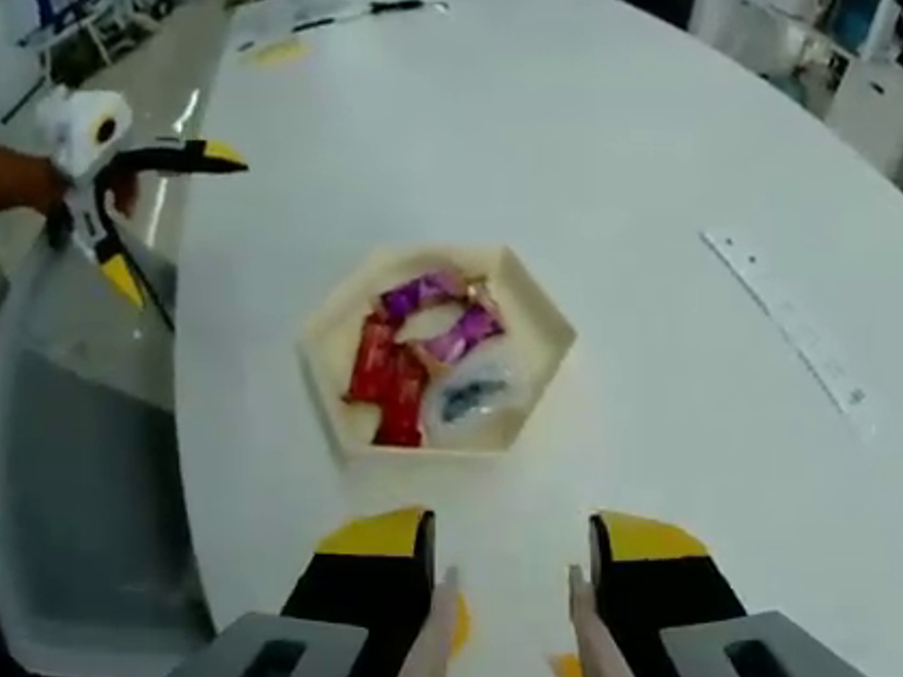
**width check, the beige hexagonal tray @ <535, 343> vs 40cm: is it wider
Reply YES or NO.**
NO

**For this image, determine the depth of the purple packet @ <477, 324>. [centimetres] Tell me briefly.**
Measured from the camera, the purple packet @ <477, 324> is 37.0cm away.

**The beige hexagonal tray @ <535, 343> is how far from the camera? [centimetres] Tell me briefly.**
The beige hexagonal tray @ <535, 343> appears at a camera distance of 38.4cm.

